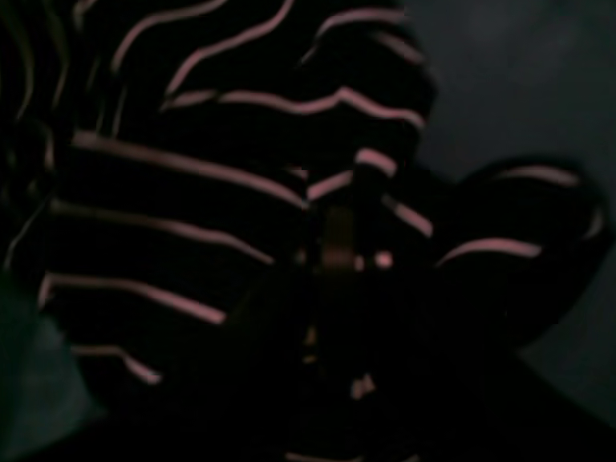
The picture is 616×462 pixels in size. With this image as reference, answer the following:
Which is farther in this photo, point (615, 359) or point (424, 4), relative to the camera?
point (424, 4)

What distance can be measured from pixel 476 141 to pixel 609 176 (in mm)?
56

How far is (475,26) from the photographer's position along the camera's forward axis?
8.23 inches

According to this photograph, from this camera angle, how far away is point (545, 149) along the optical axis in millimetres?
179

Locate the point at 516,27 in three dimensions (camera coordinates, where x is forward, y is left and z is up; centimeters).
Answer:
(19.9, -9.7, 9.4)

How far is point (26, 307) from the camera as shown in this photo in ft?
1.053

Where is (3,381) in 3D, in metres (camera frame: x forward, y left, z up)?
(0.316, 0.206, -0.103)

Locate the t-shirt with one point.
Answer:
(201, 125)

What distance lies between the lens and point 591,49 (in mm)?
181

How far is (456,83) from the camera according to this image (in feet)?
0.673

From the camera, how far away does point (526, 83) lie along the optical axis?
0.624 feet

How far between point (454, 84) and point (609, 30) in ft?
0.221

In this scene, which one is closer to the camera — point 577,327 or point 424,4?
point 577,327

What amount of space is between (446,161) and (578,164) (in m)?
0.054

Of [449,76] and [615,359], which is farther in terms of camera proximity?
[449,76]

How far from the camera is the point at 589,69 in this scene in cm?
18.0

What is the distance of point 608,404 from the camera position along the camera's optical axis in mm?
144

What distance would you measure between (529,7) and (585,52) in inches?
1.39
